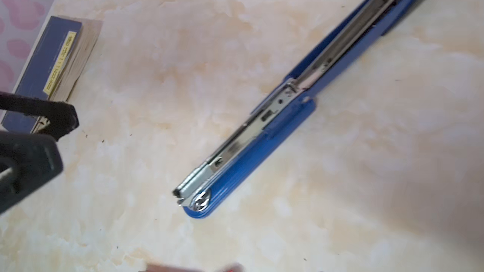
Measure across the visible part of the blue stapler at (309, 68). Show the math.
Physical span ≈ 2.8 cm
Opposite edges: (301, 60), (326, 85)
Span in the image = √((326 - 301)² + (85 - 60)²) = 35 px
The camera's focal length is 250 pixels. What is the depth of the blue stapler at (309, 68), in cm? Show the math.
Depth = focal length · physical span / span in the image = 250 · 2.8 / 35 = 20.0 cm
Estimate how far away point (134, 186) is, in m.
0.284
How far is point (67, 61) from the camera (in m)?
0.355
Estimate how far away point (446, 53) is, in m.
0.191
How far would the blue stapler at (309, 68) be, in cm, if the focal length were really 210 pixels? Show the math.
Depth = focal length · physical span / span in the image = 210 · 2.8 / 35 = 16.8 cm
